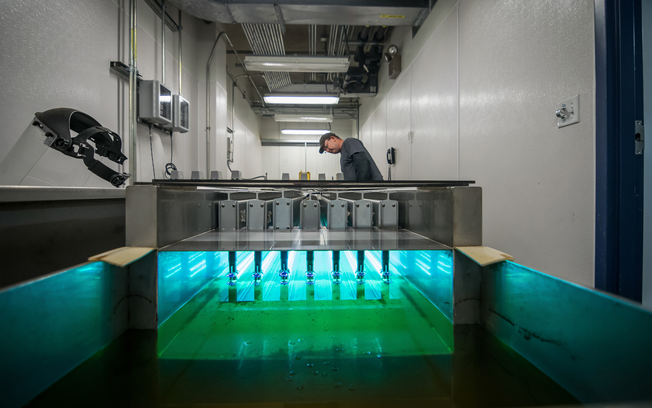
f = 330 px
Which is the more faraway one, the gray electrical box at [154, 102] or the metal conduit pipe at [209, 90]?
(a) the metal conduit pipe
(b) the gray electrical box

(a) the metal conduit pipe

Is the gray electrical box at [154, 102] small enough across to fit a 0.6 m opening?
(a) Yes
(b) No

(a) Yes

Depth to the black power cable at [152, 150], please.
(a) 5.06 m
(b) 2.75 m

(b) 2.75 m

